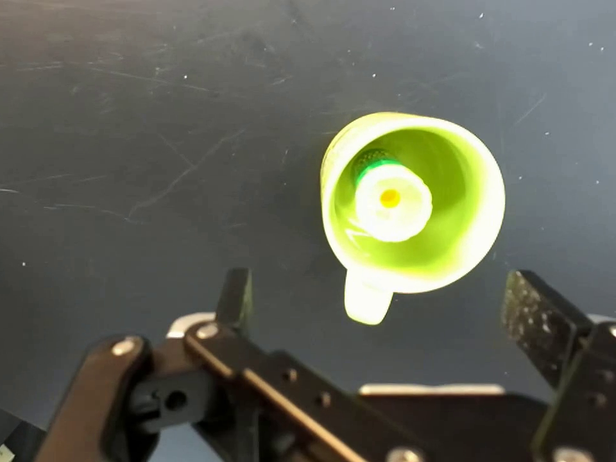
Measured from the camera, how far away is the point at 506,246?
1.087ft

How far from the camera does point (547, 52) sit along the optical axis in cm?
29.5

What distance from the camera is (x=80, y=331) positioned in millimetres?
353

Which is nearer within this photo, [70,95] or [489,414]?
[489,414]

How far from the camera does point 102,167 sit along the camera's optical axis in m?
0.316

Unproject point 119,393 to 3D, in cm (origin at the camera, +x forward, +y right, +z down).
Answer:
(9.1, -3.7, 3.2)

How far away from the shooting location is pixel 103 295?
34.4cm

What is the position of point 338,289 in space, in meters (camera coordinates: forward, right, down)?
(0.341, 0.022, 0.042)

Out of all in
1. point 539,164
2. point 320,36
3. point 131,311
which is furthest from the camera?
point 131,311

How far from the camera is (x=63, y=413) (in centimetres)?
8.5

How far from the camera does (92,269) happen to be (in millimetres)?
338

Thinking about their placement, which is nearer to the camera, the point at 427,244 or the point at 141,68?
the point at 427,244

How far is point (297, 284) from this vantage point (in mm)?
340

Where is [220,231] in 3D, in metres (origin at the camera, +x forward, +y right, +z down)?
(0.329, -0.062, 0.001)

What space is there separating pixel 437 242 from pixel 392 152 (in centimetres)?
7.4

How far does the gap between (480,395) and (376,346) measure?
0.865 feet

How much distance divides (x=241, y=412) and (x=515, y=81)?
0.282 m

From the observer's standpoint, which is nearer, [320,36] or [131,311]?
[320,36]

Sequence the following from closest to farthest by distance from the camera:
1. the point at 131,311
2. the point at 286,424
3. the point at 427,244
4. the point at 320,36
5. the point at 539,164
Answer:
the point at 286,424
the point at 427,244
the point at 320,36
the point at 539,164
the point at 131,311

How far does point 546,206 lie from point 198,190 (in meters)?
0.235

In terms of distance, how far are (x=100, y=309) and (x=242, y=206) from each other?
0.444 ft

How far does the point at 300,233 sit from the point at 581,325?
21.7 centimetres

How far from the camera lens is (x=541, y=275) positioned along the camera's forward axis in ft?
1.107
